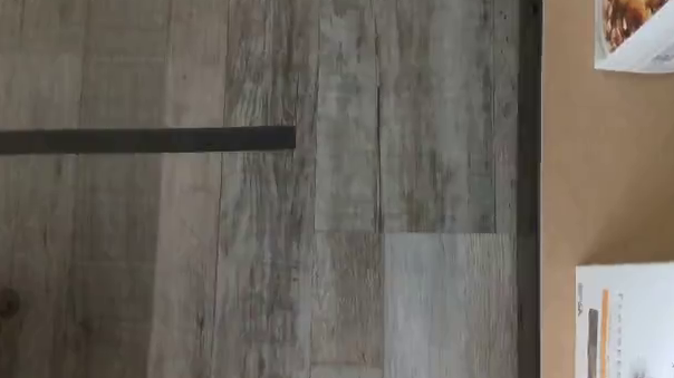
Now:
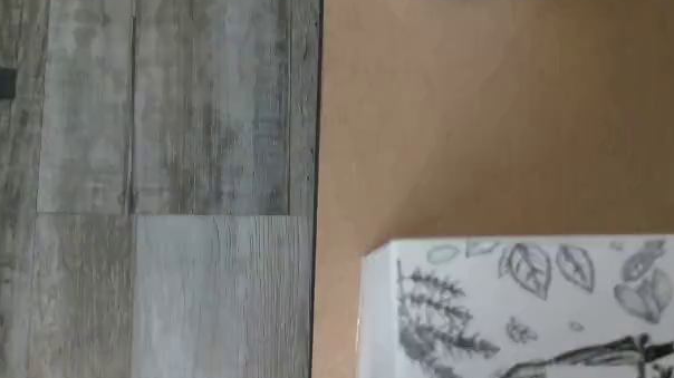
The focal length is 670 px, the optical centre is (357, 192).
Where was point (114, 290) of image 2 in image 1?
[370, 287]
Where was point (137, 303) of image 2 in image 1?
[387, 297]
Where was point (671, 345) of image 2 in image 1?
out of view
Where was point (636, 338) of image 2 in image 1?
out of view
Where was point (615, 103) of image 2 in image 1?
out of view
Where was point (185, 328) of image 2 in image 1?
[422, 316]
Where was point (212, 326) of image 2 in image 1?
[441, 315]
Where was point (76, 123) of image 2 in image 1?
[339, 165]
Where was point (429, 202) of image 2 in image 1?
[624, 227]
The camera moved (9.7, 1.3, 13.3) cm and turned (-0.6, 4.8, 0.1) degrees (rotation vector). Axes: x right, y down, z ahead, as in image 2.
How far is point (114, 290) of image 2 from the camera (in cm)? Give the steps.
Same point in image 1: (370, 287)
Lens distortion: small
With the camera's turn undone = (370, 287) rotated by (0.6, -4.8, -0.1) degrees = (314, 280)
Shift in x = 314 - 114 = 200 px
Pixels from centre = 314 - 357 = -43 px
Depth = (focal length · move right - pixels from centre · move ahead) / shift = (670 · 9.7 - (-43) · 13.3) / 200 = (6499 - (-571.9)) / 200 = 7070.9 / 200 = 35.4 cm
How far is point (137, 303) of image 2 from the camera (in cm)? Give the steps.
Same point in image 1: (387, 297)
Lens distortion: small
With the camera's turn undone = (387, 297) rotated by (0.6, -4.8, -0.1) degrees = (331, 290)
Shift in x = 331 - 137 = 194 px
Pixels from centre = 331 - 357 = -26 px
Depth = (focal length · move right - pixels from centre · move ahead) / shift = (670 · 9.7 - (-26) · 13.3) / 194 = (6499 - (-345.8)) / 194 = 6844.8 / 194 = 35.3 cm
